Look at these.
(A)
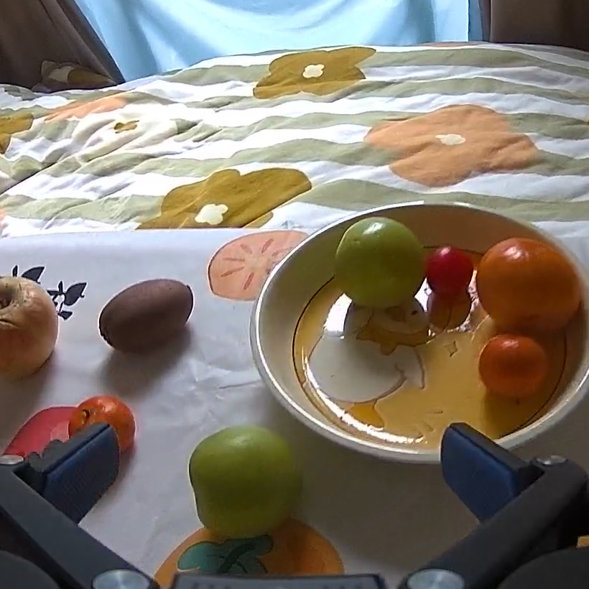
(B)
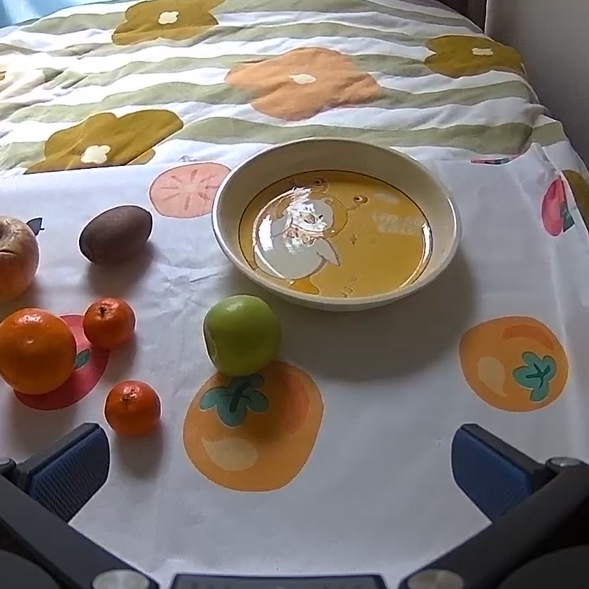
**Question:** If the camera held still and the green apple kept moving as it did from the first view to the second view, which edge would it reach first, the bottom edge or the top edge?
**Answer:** The top edge

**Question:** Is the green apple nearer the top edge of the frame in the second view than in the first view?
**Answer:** Yes

